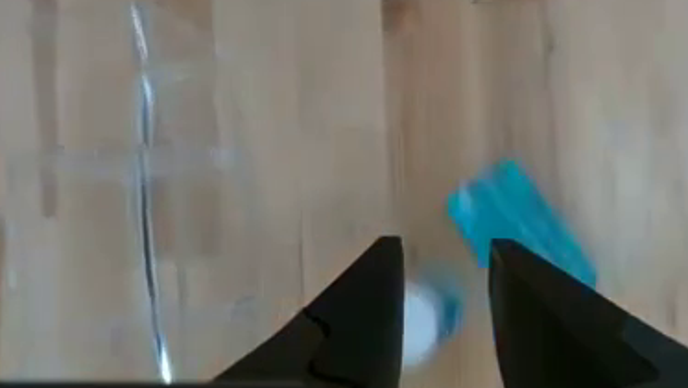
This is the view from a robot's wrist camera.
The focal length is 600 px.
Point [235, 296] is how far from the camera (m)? 0.297
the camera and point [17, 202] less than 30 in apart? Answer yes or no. Yes
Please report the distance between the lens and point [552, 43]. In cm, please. 26.5
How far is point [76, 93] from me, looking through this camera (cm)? 32.2
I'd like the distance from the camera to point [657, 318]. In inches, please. 9.9
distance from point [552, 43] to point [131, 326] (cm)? 24.5
